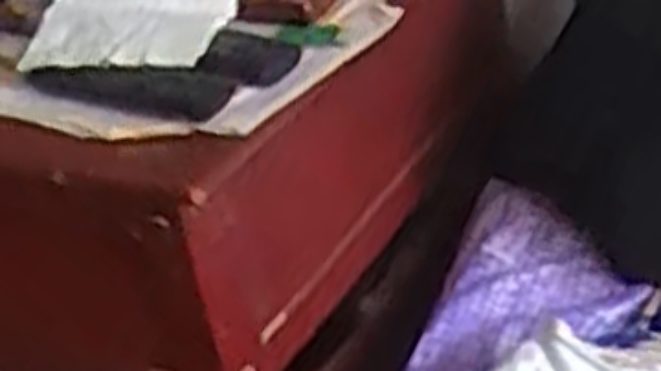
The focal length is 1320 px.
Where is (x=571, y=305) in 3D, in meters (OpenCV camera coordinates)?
(0.175, 0.087, 0.940)

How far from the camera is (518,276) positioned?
973mm

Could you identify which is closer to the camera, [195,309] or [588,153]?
[195,309]

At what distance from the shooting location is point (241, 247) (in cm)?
88.0

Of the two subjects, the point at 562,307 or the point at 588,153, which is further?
the point at 588,153

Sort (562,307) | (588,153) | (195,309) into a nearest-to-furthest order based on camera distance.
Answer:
1. (195,309)
2. (562,307)
3. (588,153)

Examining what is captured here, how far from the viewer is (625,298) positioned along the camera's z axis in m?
0.918

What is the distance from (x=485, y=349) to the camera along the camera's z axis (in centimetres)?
94.7

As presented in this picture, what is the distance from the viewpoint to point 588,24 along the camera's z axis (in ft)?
3.710

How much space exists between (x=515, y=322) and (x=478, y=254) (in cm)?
7.1

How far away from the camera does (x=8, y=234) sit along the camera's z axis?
0.878 meters

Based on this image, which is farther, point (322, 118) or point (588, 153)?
point (588, 153)

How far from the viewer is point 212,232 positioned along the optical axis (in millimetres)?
844

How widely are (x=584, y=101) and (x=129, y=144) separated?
50.7 centimetres

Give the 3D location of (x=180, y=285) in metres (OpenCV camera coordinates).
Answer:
(-0.094, 0.063, 0.839)

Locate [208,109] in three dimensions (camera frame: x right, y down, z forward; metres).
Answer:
(-0.075, -0.047, 0.825)

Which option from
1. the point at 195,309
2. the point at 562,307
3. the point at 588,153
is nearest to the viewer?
the point at 195,309

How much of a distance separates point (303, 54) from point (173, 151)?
0.409 ft

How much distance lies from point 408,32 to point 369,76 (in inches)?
1.85

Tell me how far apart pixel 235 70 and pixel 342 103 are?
130 millimetres

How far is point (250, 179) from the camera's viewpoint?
0.883 meters

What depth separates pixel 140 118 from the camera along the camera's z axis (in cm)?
83.0

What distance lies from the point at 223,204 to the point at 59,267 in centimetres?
12.0
